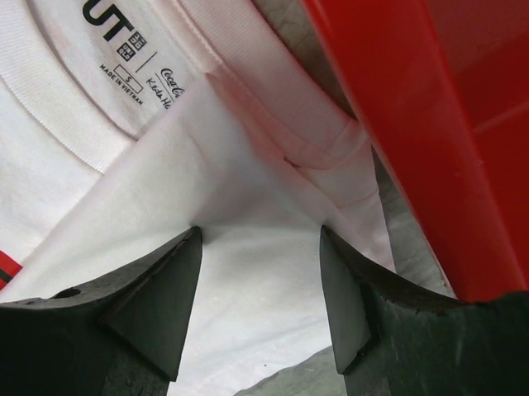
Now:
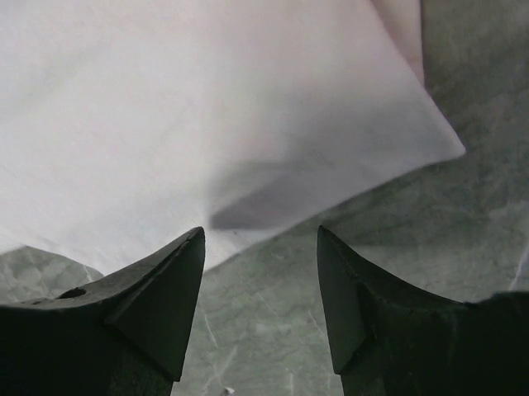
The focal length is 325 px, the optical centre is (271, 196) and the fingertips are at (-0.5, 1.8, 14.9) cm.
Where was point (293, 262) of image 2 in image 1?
[322, 371]
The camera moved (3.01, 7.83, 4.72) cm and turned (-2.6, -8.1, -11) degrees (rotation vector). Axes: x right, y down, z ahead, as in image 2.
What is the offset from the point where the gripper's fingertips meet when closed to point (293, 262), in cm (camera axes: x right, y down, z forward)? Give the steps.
Match in image 1: (322, 371)
Lens distortion: small
With the camera's turn undone = (322, 371) rotated by (2.6, 8.1, 11) degrees = (335, 367)
Parallax in y = 367 - 262 = 105 px
Pixels from centre = 367 - 196 = 171 px
Depth = (focal length × move down - pixels from centre × move ahead) / parallax = (325 × 7.83 - 171 × 4.72) / 105 = (2544.75 - 807.12) / 105 = 1737.63 / 105 = 16.5 cm
Right of the camera = (x - centre x) × depth / focal length = (293 - 271) × 16.5 / 325 = 1.1 cm
Down from the camera = (y - centre y) × depth / focal length = (262 - 196) × 16.5 / 325 = 3.4 cm
From the fingertips = (right, down, depth) - fingertips = (1.1, 3.4, 16.5) - (-0.5, 1.8, 14.9) = (1.6, 1.6, 1.6) cm
Would the fingertips close on that exact spot? no
